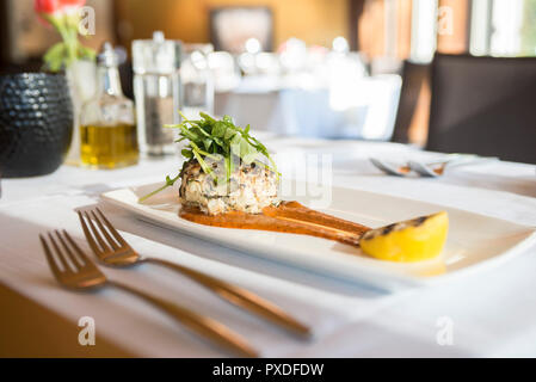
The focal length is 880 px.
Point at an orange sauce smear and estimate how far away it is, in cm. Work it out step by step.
Pixel: (284, 221)
Opposite edges: (179, 214), (368, 228)
Span in the image = √((368 − 179)² + (228 − 214)²) = 190 px
True span ≈ 14.6 cm
Distance = focal length × true span / span in the image = 880 × 14.6 / 190 = 67.6 cm
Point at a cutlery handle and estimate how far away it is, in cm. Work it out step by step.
Pixel: (241, 299)
Opposite edges: (147, 258), (310, 332)
Span in the image = √((310 − 147)² + (332 − 258)²) = 179 px
True span ≈ 10.9 cm
Distance = focal length × true span / span in the image = 880 × 10.9 / 179 = 53.6 cm
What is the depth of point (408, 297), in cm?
56.4
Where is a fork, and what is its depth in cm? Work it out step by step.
Pixel: (214, 284)
Opposite edges: (80, 222), (309, 330)
Span in the image = √((309 − 80)² + (330 − 222)²) = 253 px
True span ≈ 15.9 cm
Distance = focal length × true span / span in the image = 880 × 15.9 / 253 = 55.3 cm
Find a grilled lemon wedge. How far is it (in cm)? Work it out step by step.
Pixel: (408, 239)
Opposite edges: (362, 248), (448, 229)
Span in the image = √((448 − 362)² + (248 − 229)²) = 88 px
True span ≈ 5.8 cm
Distance = focal length × true span / span in the image = 880 × 5.8 / 88 = 58.0 cm
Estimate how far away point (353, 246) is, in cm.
62.0
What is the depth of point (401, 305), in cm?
55.3
